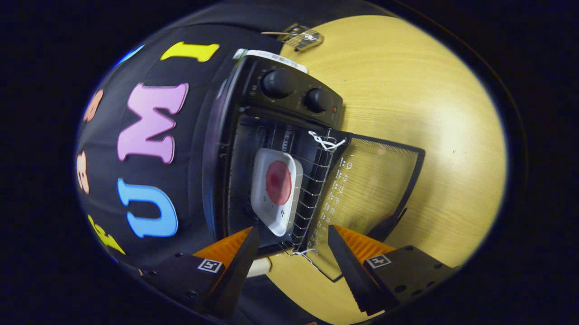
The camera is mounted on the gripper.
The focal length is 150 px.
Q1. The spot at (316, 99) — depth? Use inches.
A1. 6.4

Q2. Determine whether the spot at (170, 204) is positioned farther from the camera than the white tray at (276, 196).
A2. yes

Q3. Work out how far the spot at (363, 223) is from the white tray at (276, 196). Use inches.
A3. 6.0

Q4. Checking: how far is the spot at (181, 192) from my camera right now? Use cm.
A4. 49.7

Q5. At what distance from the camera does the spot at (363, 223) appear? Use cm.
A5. 20.5

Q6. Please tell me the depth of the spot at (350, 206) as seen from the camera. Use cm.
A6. 22.6

